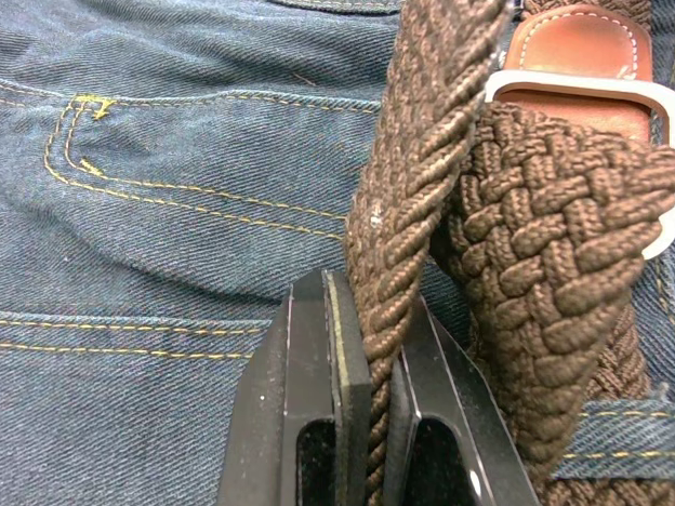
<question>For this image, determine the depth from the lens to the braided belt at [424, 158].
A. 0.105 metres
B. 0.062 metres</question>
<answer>B</answer>
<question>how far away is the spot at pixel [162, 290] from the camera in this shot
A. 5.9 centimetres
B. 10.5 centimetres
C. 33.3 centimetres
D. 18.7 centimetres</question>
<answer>B</answer>
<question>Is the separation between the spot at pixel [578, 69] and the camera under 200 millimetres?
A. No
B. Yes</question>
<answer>B</answer>
